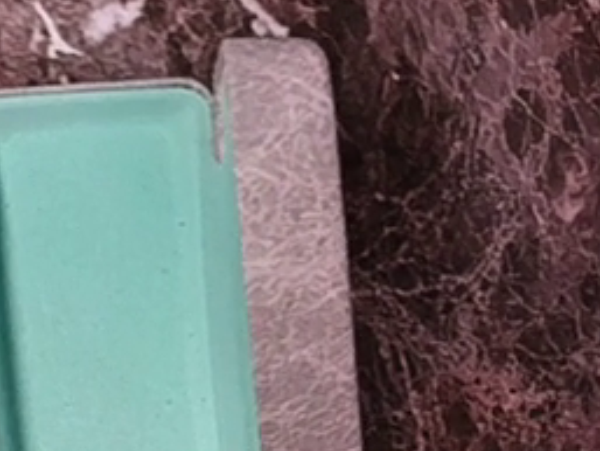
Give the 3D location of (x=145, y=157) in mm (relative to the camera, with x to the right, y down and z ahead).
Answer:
(-39, -17, 198)

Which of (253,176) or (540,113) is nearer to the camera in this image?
(253,176)

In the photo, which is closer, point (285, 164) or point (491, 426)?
point (285, 164)

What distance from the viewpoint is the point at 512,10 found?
22.2cm

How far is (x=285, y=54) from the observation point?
12.3 cm

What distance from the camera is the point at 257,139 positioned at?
0.399 ft

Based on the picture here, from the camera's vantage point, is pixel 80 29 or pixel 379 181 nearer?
pixel 80 29

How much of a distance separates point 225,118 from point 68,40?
0.088 m

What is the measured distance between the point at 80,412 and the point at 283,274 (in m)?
0.100

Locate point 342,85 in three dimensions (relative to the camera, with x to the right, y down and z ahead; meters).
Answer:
(0.011, -0.037, 0.211)

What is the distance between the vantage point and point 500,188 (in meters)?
0.224

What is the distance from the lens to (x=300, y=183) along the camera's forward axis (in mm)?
123

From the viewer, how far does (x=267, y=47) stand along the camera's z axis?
123mm

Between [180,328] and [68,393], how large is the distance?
0.111 feet

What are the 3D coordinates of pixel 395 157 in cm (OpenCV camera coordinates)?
(2.6, -1.8, 21.6)

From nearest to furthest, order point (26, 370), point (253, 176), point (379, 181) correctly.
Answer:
point (253, 176)
point (26, 370)
point (379, 181)

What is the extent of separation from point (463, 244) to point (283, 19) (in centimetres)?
8.0

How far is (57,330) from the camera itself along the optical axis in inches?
7.67

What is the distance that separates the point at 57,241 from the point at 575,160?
0.149 metres

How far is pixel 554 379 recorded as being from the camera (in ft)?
0.765

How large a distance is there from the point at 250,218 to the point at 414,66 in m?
0.110

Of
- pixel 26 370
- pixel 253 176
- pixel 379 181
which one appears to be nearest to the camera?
pixel 253 176

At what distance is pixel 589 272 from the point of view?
0.234 metres
